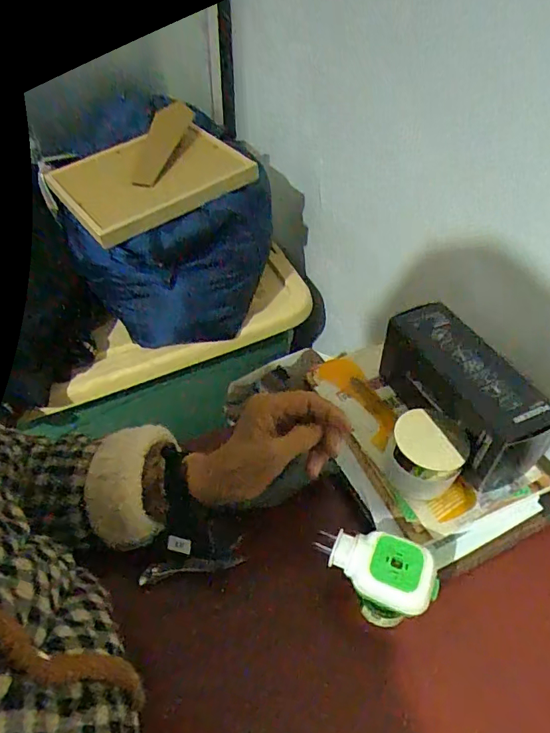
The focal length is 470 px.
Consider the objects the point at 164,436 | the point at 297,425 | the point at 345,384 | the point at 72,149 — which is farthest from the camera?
the point at 72,149

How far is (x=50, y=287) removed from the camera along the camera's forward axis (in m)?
0.804

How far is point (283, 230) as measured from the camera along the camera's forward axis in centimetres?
103.6

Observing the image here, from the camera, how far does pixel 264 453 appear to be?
0.401 m

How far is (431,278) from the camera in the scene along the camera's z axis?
2.985 ft

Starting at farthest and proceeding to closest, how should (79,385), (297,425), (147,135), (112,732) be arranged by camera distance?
(147,135) > (79,385) > (297,425) > (112,732)

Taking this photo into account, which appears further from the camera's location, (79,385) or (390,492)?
(79,385)

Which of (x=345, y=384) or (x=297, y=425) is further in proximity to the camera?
(x=345, y=384)

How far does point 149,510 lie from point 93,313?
1.684 feet

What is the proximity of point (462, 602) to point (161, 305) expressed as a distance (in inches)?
23.85

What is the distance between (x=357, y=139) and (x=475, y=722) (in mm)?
688

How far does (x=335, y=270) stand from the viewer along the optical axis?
3.419 ft

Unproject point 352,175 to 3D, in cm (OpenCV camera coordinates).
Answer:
(13.1, -32.3, 79.7)

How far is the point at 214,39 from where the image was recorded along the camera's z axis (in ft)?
3.362

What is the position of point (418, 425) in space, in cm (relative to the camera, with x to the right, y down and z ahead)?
(13.0, 5.4, 42.8)

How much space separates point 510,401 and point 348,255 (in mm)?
643

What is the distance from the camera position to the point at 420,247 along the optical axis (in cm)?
86.4

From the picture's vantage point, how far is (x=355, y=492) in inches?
18.28

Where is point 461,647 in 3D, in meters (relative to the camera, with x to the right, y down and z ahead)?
(0.160, 0.242, 0.405)

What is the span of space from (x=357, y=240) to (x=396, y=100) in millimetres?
452

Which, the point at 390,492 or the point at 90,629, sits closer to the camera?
the point at 90,629

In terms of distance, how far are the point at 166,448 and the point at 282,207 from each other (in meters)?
0.713

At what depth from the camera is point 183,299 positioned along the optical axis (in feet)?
2.570
